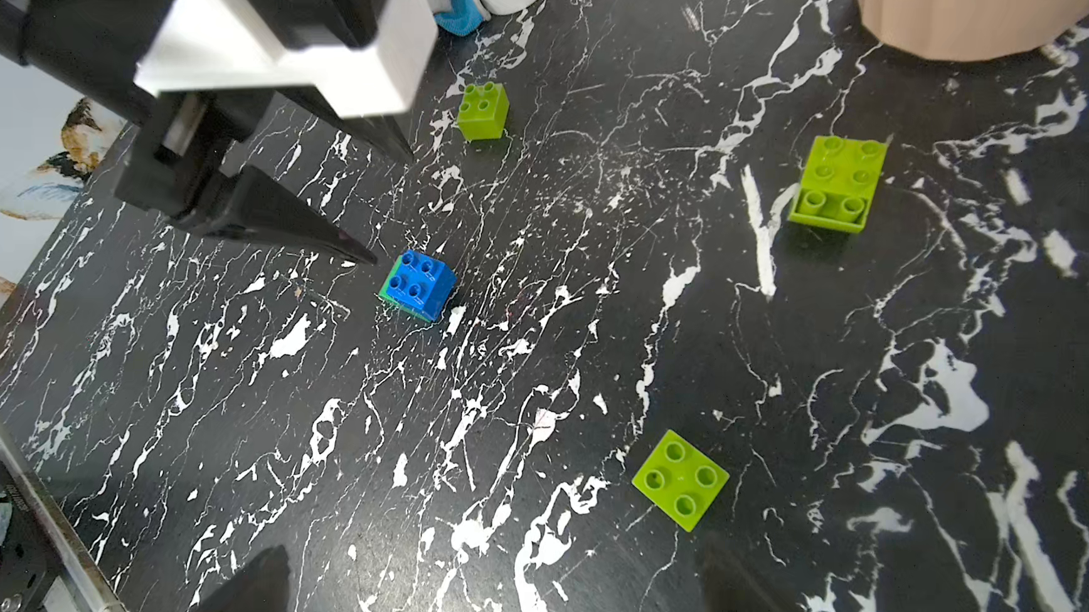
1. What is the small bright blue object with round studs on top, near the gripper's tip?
It is a toy building brick.
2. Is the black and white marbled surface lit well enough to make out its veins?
Yes, the lighting is bright enough to see the white veins clearly.
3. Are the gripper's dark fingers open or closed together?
Open
4. How much is the width of the lime brick located at [485, 111] in cm? Digits only.
3.8
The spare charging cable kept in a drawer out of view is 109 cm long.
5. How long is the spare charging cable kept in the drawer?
The spare charging cable is 109 cm long.
